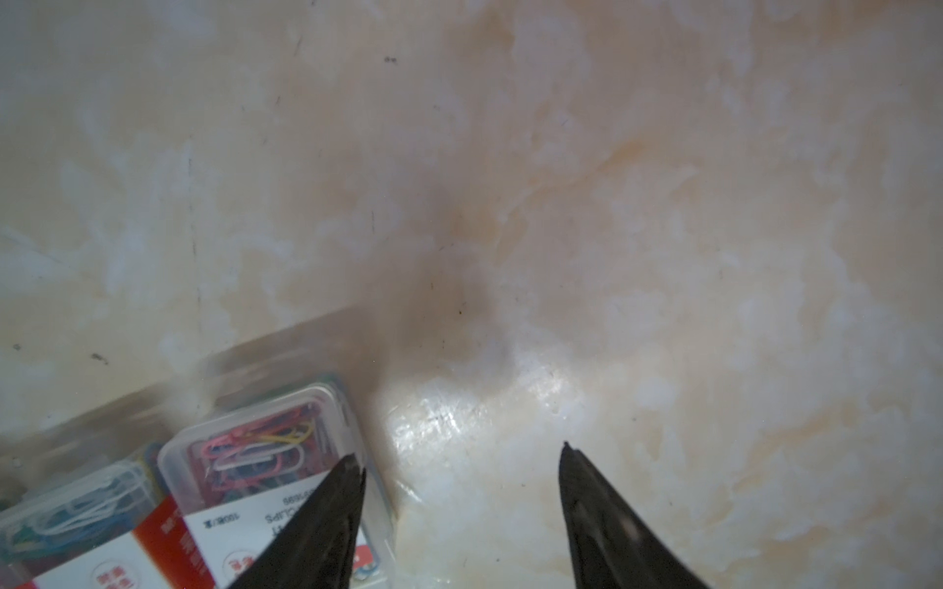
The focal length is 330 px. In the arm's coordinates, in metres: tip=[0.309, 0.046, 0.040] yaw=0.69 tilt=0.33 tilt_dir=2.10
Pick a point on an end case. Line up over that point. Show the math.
End case: pixel (265, 443)
Where the gripper would land: (460, 418)
Gap right in the picture: about -0.059 m
Gap up in the picture: about 0.006 m, after correcting for the viewing angle (in raw pixels, the point is below the landing spot)
Picture right, in the arm's axes = (cos(yaw), sin(yaw)) = (cos(0.69), sin(0.69)) = (0.771, 0.637)
Picture up, in the arm's axes = (-sin(yaw), cos(yaw)) = (-0.637, 0.771)
Move = gap right * picture right + gap up * picture up = -0.059 * (0.771, 0.637) + 0.006 * (-0.637, 0.771) = (-0.049, -0.033) m
Goal = tip + move = (0.309, 0.046) + (-0.049, -0.033) = (0.260, 0.013) m
Length of the move = sqrt((-0.049)^2 + (-0.033)^2) = 0.059 m
Already lined up (within 0.02 m)? 0.059 >= 0.02, so no
